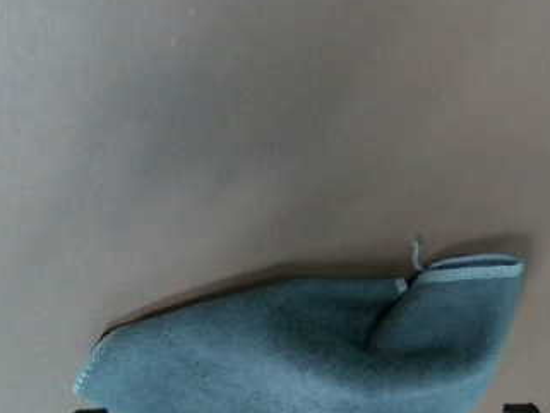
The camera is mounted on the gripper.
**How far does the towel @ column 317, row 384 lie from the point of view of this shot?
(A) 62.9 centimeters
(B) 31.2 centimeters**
(B)

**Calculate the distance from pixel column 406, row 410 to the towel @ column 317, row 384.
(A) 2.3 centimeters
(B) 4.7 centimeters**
(B)

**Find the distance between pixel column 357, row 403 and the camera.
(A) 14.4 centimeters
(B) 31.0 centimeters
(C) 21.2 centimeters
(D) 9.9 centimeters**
(B)

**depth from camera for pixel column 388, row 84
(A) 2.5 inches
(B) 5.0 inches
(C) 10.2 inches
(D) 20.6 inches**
(C)

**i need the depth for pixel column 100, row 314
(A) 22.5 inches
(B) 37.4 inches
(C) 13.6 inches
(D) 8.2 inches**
(C)

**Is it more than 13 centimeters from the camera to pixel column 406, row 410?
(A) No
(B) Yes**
(B)

